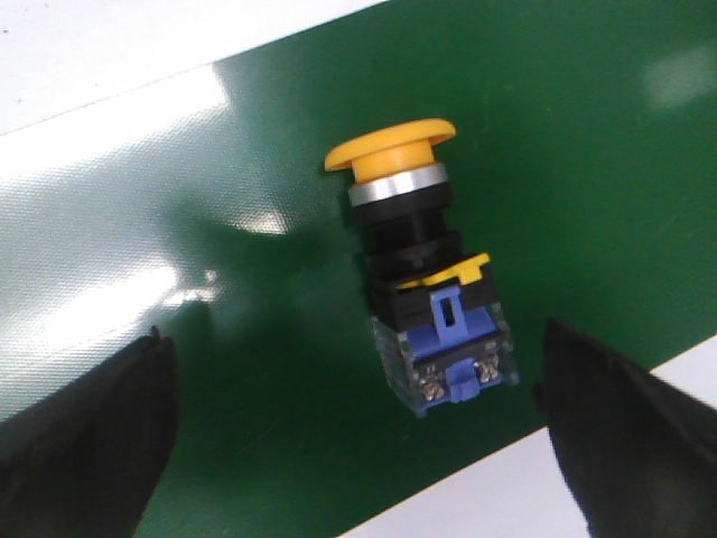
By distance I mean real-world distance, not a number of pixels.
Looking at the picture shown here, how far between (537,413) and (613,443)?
0.092m

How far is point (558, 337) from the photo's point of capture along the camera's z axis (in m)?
0.102

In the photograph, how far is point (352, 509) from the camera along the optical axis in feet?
0.530

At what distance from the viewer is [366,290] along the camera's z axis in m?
0.162

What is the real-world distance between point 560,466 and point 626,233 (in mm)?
100

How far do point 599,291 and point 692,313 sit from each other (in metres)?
0.034

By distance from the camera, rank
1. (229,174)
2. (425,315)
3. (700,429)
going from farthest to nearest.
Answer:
(229,174) > (425,315) > (700,429)

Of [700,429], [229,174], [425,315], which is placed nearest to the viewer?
[700,429]

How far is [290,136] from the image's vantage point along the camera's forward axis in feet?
0.523

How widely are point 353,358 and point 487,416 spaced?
0.151 feet

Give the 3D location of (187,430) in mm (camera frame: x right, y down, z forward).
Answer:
(-48, 52, 155)

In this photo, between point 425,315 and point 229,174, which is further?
point 229,174

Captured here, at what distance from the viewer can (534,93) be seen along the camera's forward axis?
0.562 feet

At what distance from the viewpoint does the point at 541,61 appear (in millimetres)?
172

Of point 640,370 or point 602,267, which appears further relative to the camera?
point 602,267

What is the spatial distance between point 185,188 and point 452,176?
78 mm

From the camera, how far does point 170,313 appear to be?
0.154 metres

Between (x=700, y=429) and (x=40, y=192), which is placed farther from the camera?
(x=40, y=192)

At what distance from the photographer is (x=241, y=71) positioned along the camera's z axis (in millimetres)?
157

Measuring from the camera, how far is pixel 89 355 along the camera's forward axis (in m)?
0.151

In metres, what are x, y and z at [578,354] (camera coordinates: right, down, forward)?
(0.037, 0.019, 0.094)

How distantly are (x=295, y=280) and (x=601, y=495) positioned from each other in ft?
0.314

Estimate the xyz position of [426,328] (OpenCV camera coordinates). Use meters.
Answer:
(0.017, 0.021, 0.138)
